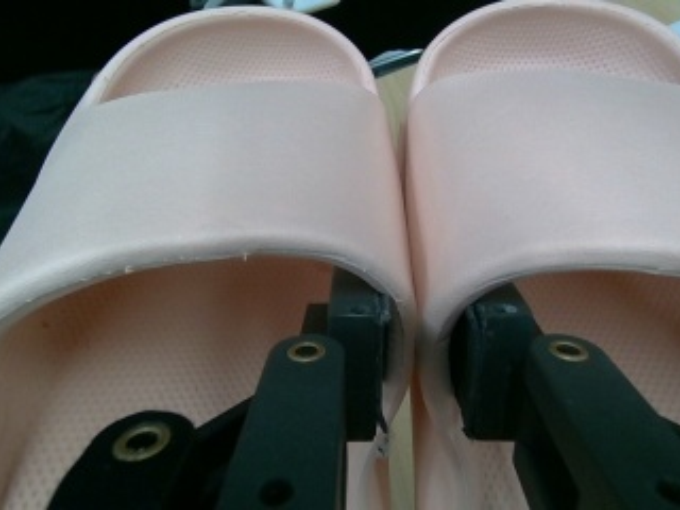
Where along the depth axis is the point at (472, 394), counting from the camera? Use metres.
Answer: 0.073
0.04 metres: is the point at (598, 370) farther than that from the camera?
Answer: Yes.
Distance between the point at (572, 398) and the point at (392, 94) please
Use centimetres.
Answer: 43.4
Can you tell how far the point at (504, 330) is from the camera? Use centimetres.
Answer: 7.0
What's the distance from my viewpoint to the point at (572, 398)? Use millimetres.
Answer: 55
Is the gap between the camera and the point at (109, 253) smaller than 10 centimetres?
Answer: Yes.
